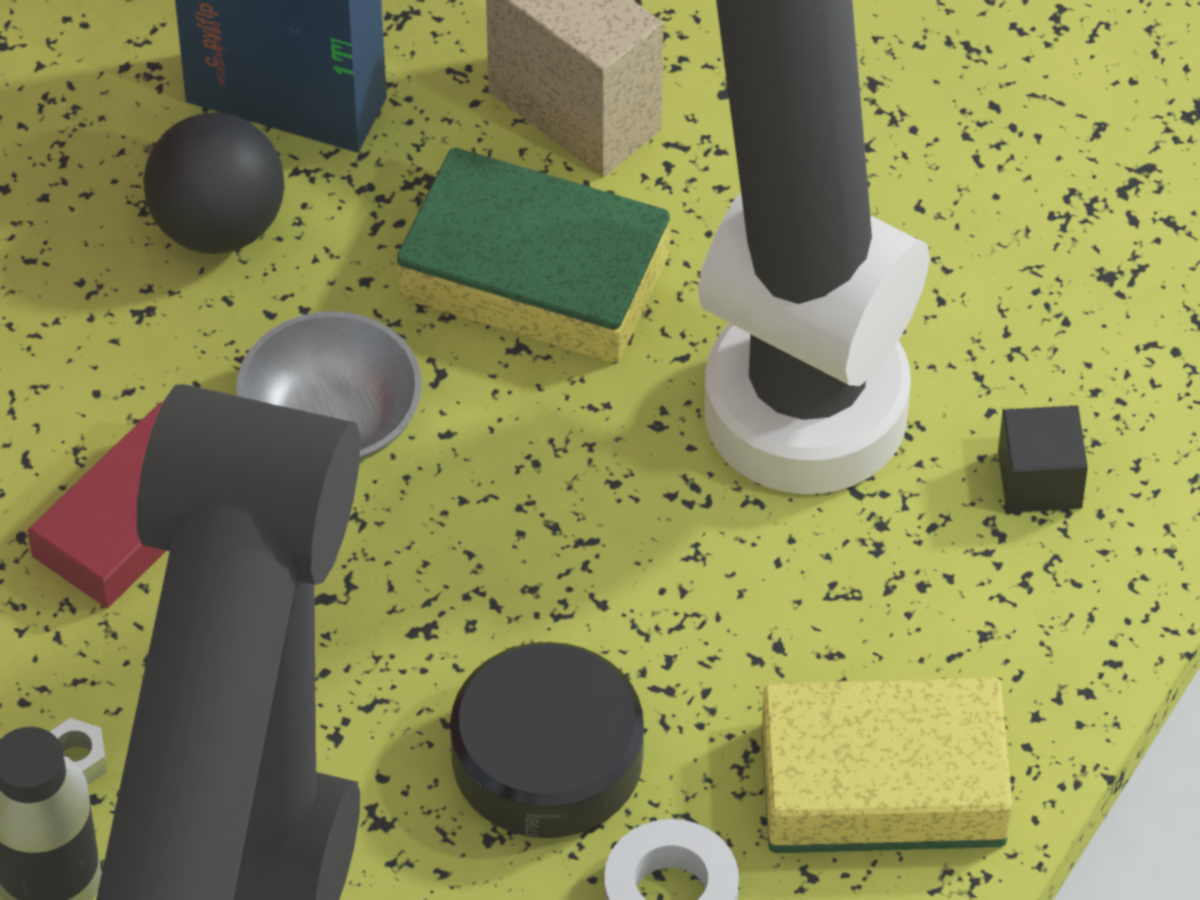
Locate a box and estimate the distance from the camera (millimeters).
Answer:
[579,73], 2346 millimeters

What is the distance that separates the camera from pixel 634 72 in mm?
2353

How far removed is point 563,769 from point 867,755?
0.435 ft

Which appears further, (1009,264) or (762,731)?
(1009,264)

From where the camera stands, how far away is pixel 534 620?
2248 millimetres

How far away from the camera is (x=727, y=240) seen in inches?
86.70

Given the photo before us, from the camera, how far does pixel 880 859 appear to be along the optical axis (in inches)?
85.65

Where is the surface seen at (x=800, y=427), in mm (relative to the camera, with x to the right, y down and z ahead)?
(91, -10, 2266)

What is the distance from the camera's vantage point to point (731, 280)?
2.21 metres

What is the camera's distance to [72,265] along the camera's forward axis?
236.4 centimetres

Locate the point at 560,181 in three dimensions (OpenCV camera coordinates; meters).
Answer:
(-0.019, -0.127, 2.352)

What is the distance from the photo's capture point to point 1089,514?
2281 millimetres

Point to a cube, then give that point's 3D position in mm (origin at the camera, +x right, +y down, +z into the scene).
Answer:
(1042,458), at (201, 4, 2256)

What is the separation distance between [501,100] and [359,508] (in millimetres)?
248

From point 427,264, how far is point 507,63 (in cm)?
12.6

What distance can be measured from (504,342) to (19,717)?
0.30 metres

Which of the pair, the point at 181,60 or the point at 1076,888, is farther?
the point at 1076,888

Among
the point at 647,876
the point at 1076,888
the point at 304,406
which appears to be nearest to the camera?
the point at 647,876

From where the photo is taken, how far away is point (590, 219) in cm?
233.9
